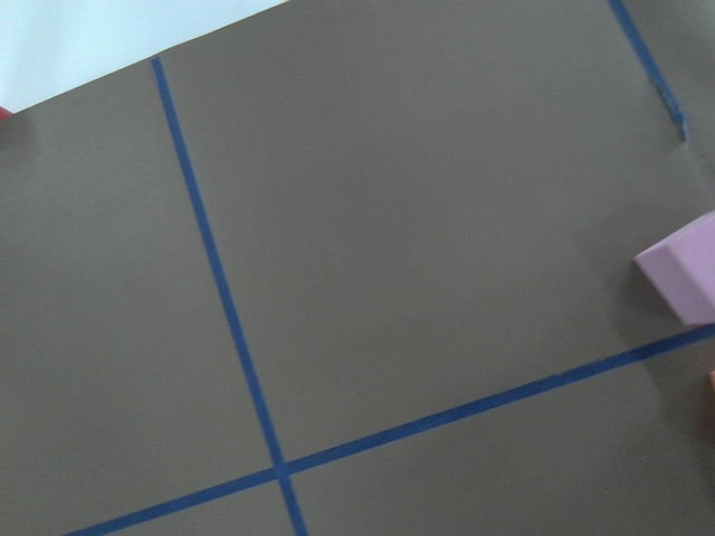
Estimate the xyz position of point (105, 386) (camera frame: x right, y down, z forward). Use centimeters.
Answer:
(-20.4, 9.5, 42.1)

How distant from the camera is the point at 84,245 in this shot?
0.438 metres

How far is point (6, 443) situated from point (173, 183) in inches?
10.12

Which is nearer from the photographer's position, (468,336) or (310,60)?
(468,336)

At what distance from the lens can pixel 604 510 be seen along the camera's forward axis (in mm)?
366

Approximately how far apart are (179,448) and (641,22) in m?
0.491

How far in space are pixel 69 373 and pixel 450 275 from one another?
1.050ft

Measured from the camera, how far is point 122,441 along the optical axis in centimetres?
41.4

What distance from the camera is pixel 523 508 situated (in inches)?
14.73

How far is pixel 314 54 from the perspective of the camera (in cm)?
43.3

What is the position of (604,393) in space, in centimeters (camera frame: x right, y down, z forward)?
(17.9, 8.9, 37.4)

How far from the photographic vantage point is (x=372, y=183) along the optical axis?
1.356 feet

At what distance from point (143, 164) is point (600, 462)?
1.401ft

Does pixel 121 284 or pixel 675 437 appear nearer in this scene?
pixel 675 437

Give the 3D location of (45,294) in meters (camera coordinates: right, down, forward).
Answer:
(-0.264, 0.020, 0.438)

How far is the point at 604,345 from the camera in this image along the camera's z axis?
380 mm

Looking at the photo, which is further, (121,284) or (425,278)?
(121,284)

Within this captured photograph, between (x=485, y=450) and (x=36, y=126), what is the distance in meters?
0.468

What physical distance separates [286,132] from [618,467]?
0.357 m

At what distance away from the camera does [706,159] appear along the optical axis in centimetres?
38.4

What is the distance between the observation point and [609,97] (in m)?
0.399
